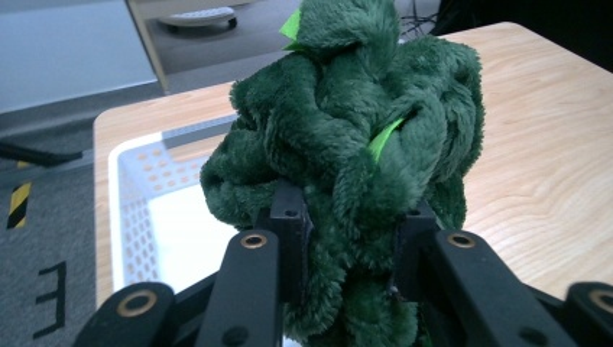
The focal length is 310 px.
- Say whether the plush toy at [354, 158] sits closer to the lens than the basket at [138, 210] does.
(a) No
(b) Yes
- b
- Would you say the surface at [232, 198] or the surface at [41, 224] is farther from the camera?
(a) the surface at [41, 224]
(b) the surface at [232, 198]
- a
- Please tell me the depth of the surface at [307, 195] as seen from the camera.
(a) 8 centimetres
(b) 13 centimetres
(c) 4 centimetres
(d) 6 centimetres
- a
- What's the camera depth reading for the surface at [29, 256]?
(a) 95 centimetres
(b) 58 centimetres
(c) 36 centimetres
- a
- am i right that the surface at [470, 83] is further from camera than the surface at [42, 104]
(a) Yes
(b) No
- b
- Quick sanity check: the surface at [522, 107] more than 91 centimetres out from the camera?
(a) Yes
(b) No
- b
